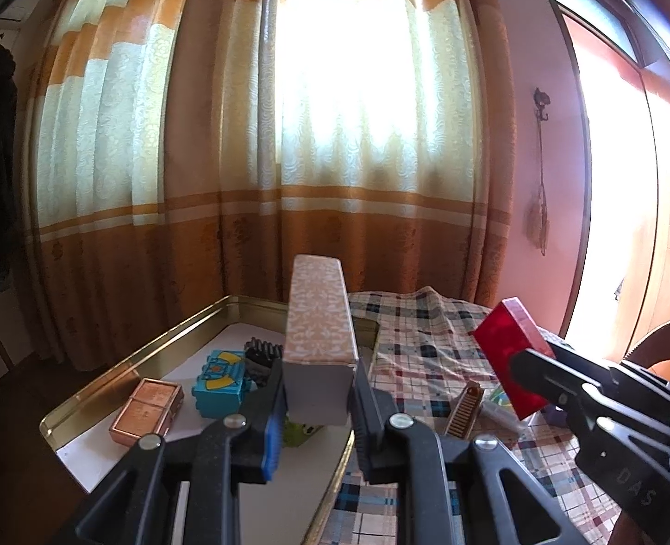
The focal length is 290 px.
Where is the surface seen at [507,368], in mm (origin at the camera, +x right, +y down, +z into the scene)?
(95, 50, 128)

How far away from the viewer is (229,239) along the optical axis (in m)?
0.74

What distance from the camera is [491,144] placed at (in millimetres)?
608

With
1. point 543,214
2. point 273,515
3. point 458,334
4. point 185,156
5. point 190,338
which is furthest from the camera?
point 543,214

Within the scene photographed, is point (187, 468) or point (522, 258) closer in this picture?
point (187, 468)

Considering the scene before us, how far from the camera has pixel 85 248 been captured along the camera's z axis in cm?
74.8

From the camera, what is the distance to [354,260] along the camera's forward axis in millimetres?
736

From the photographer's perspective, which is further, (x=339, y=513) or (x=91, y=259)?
(x=91, y=259)

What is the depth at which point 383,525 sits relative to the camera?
0.13m

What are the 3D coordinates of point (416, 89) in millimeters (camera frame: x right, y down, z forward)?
(220, -486, 615)

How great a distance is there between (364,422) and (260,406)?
0.111ft

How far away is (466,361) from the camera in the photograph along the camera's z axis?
32.0cm

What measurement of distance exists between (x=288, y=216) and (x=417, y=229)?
0.34 meters

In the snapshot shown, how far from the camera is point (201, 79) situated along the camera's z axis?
1.857 ft

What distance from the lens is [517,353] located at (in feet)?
0.39

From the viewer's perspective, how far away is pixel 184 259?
26.11 inches

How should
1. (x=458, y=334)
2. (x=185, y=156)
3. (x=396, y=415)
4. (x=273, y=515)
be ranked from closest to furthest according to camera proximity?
(x=396, y=415)
(x=273, y=515)
(x=458, y=334)
(x=185, y=156)

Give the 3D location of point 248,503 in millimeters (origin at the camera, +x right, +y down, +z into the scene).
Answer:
(-53, 146, 130)

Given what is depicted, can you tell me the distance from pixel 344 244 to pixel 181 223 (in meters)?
0.42

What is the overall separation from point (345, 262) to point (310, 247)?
0.10 metres

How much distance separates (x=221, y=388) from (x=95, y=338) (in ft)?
3.96

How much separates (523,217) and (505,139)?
1.047 ft

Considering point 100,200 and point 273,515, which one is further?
point 100,200
